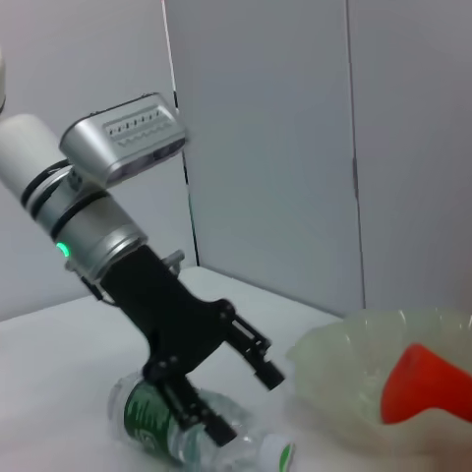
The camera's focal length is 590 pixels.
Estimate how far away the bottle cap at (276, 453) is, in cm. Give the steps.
Physical size ≈ 2.4 cm
Opposite edges: (258, 450), (291, 457)
Size in pixels = √((291 − 258)² + (457 − 450)²) = 34 px
Depth = focal length × physical size ÷ size in pixels = 590 × 2.4 ÷ 34 = 41.6 cm
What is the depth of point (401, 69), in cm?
59.4
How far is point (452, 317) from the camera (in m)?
0.584
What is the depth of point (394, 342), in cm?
59.9
